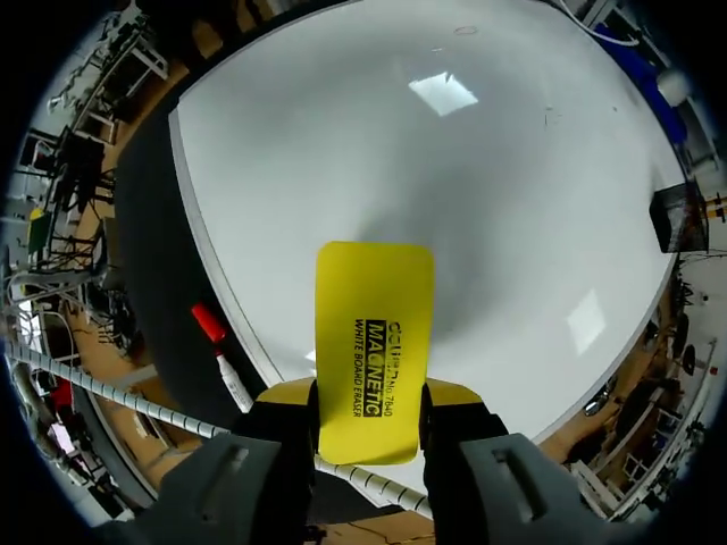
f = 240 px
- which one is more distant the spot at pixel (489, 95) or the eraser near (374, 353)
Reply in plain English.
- Of the spot at pixel (489, 95) and the eraser near (374, 353), the one sitting further away is the spot at pixel (489, 95).
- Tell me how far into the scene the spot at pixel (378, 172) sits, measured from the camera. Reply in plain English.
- Seen from the camera, the spot at pixel (378, 172) lies at a depth of 16.2 centimeters.
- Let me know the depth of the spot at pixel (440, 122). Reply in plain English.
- From where the picture was taken, the spot at pixel (440, 122) is about 15.8 centimeters away.
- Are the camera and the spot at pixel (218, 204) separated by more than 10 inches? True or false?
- false
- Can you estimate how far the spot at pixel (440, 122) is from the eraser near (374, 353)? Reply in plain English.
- The 3D distance between the eraser near (374, 353) and the spot at pixel (440, 122) comes to 17.9 centimeters.
